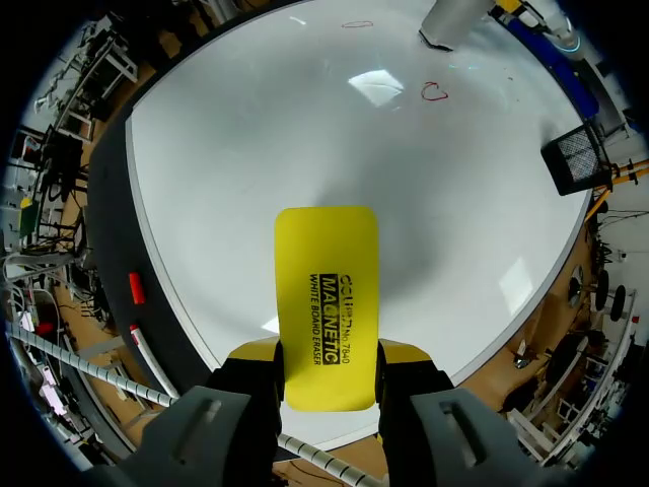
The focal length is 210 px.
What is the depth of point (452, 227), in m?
0.164
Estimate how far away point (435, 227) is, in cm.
16.5
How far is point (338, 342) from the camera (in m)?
0.087
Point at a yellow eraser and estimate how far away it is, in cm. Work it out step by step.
Position in the image: (326, 246)
Opposite edges: (278, 308), (377, 308)
Apparent span = 377 - 278 = 99 px
Real span ≈ 4.3 cm
Depth = focal length × real span / apparent span = 210 × 4.3 / 99 = 9.1 cm
